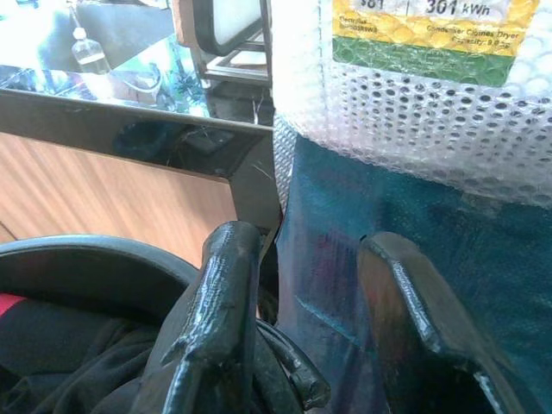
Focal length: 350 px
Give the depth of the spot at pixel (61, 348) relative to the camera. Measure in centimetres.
About 17.9 cm
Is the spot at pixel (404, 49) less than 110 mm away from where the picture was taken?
No
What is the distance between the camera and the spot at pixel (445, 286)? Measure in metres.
About 0.069 m
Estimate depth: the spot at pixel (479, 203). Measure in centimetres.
About 20.8 cm
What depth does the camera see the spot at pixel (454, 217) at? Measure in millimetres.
About 223 mm
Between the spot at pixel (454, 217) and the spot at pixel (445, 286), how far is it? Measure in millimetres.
About 174 mm
